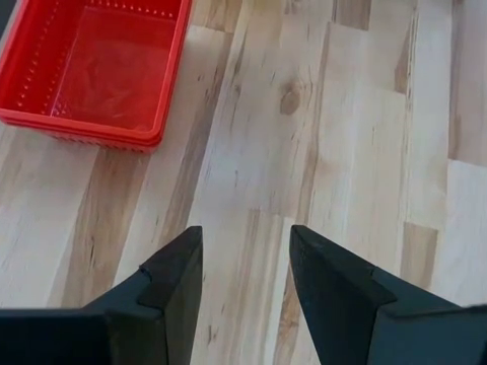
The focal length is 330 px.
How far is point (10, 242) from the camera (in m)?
0.257
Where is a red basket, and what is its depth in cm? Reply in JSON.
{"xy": [81, 86], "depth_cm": 28.8}
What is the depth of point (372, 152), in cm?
30.3
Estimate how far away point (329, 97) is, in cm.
31.3
